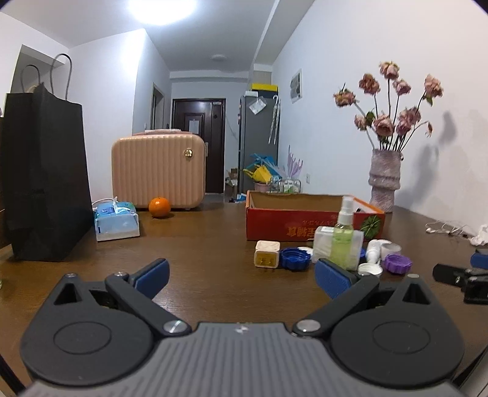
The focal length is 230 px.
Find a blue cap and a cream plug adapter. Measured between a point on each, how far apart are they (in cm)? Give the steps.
Blue cap: at (294, 259), depth ≈ 36.0 cm
Cream plug adapter: at (267, 253), depth ≈ 36.0 cm
Gap across the image ≈ 4.6 cm
Depth gap = 36.0 - 36.0 = 0.0 cm
Straight-line distance = √(gap across the image² + depth gap²) = √(4.6² + 0.0²) = 4.6 cm
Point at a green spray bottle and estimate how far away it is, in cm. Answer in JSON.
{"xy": [342, 238], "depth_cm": 31.5}
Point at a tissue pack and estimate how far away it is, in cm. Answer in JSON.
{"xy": [116, 221], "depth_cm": 43.7}
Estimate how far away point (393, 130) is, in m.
0.589
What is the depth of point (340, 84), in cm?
141.3
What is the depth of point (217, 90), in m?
4.580
